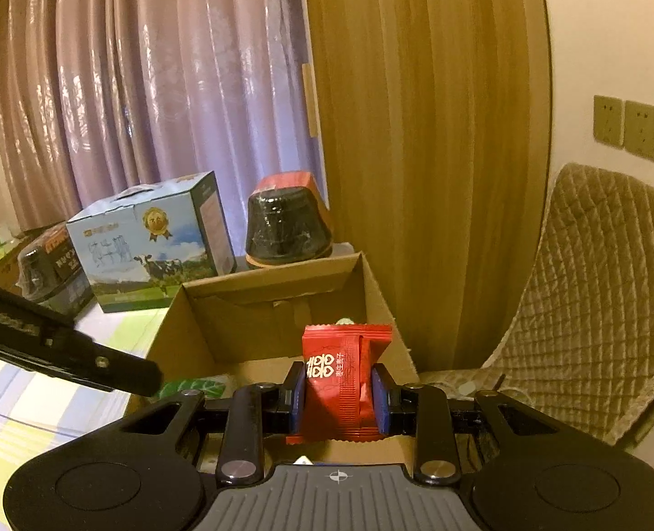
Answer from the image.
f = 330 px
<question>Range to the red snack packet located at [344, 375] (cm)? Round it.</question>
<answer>Approx. 13 cm.</answer>
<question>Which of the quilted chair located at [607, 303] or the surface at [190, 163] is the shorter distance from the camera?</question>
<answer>The quilted chair located at [607, 303].</answer>
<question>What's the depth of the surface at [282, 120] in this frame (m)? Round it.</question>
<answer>Approx. 1.29 m.</answer>
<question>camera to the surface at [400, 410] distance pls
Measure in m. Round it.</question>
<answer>Approx. 0.09 m.</answer>
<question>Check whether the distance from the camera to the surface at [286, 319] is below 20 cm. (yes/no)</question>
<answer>No.</answer>
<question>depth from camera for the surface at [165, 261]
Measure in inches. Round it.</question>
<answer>Approx. 21 in.</answer>
